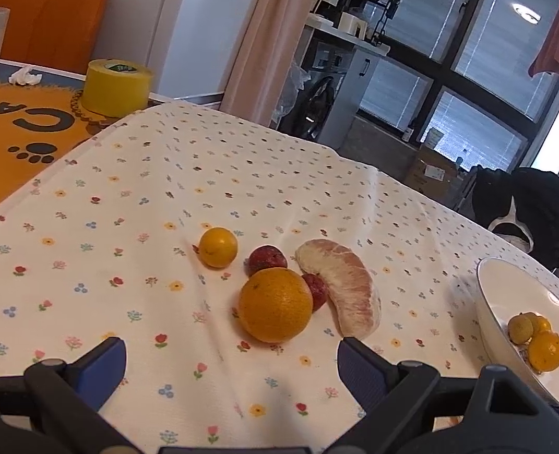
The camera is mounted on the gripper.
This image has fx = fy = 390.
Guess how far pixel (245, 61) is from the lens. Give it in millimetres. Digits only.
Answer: 1119
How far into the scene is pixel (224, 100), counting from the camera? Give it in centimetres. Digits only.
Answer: 117.3
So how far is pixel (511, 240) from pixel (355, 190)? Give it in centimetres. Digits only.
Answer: 98.1
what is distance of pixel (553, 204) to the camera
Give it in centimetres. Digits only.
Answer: 107.2
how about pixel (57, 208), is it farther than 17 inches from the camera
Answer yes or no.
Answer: no
